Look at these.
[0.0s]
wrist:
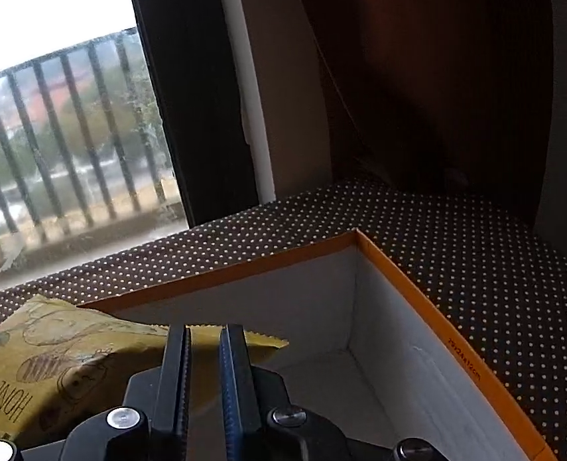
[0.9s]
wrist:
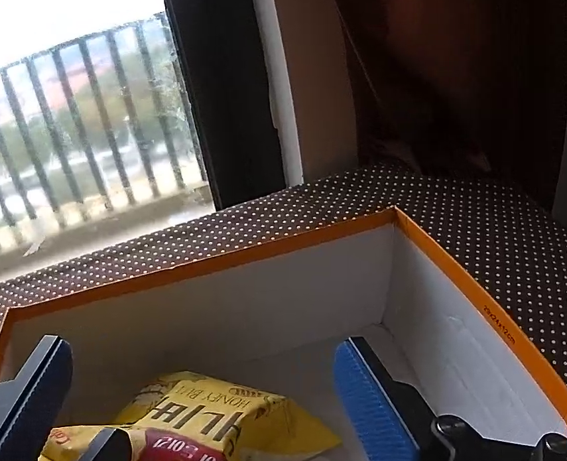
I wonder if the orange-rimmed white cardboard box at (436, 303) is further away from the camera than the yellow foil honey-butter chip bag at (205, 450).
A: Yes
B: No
A
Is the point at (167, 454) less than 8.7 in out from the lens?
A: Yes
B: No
A
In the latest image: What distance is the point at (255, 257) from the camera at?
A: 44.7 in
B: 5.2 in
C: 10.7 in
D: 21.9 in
C
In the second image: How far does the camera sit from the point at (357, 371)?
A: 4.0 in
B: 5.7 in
A
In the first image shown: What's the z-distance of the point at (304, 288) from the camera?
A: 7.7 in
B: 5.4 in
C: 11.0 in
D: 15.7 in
C
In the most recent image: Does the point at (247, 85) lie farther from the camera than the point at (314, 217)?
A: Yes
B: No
A
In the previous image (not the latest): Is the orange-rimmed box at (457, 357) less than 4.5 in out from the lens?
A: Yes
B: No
B
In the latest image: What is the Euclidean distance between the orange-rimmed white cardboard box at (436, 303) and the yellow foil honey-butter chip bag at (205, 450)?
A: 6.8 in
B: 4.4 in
A
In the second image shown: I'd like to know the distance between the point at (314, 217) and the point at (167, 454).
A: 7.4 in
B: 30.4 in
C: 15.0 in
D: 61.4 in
C
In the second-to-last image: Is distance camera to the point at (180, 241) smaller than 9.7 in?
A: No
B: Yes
A
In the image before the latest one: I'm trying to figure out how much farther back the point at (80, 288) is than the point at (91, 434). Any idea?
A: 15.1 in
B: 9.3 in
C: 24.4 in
A
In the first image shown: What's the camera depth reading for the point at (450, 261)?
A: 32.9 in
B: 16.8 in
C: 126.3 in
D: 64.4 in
B
